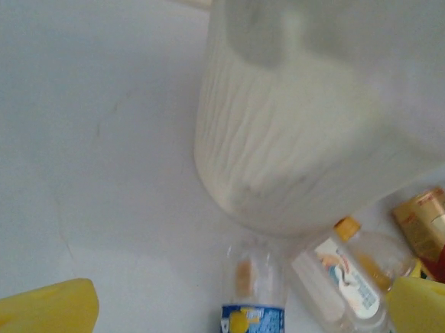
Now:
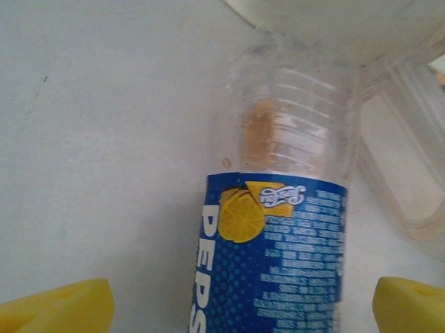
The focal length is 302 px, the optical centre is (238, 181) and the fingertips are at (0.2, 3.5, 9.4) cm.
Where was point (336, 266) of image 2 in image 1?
out of view
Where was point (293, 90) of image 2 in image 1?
[258, 262]
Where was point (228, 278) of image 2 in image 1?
out of view
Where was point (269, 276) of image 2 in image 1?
out of view
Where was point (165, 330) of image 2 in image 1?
out of view
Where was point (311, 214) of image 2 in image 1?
[266, 321]
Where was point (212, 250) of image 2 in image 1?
out of view
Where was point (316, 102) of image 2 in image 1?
[268, 269]
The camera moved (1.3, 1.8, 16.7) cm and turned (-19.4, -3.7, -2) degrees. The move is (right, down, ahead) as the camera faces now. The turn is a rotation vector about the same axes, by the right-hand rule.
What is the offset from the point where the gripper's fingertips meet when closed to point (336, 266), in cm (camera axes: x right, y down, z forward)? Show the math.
In image 1: out of view, so can't triangulate
Depth by eye ≈ 10.0 cm
Right of the camera = (x - centre x) * depth / focal length = (336 - 238) * 10.0 / 302 = 3.2 cm
Down from the camera = (y - centre y) * depth / focal length = (266 - 181) * 10.0 / 302 = 2.8 cm
From the fingertips = (right, down, depth) - fingertips = (3.2, 2.8, 10.0) - (0.2, 3.5, 9.4) = (3.0, -0.7, 0.6) cm
If I closed now, would that point be between the fingertips? maybe
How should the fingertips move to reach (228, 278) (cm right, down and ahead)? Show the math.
In image 1: out of view, so can't triangulate
Depth by eye ≈ 9.6 cm
Right of the camera = (x - centre x) * depth / focal length = (228 - 238) * 9.6 / 302 = -0.3 cm
Down from the camera = (y - centre y) * depth / focal length = (278 - 181) * 9.6 / 302 = 3.1 cm
From the fingertips = (right, down, depth) - fingertips = (-0.3, 3.1, 9.6) - (0.2, 3.5, 9.4) = (-0.5, -0.4, 0.2) cm
If I closed now, would that point be between the fingertips? yes
